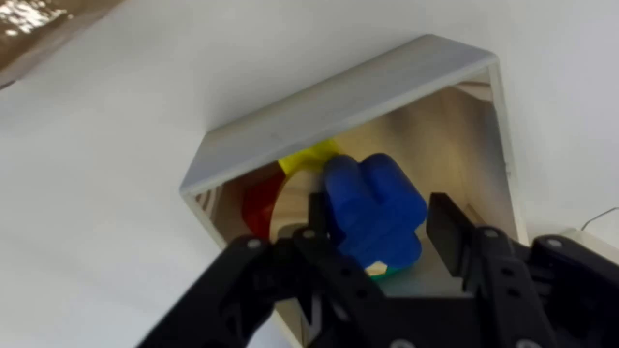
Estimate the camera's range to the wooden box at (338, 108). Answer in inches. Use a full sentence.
In this image, the depth of the wooden box at (338, 108) is roughly 6 in.

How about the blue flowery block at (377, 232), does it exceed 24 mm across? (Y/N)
Y

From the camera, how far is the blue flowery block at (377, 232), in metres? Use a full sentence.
The blue flowery block at (377, 232) lies at roughly 0.14 m from the camera.

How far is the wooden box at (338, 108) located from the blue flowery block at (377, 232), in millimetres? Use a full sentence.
In the real scene, the wooden box at (338, 108) and the blue flowery block at (377, 232) are separated by 53 mm, point to point.

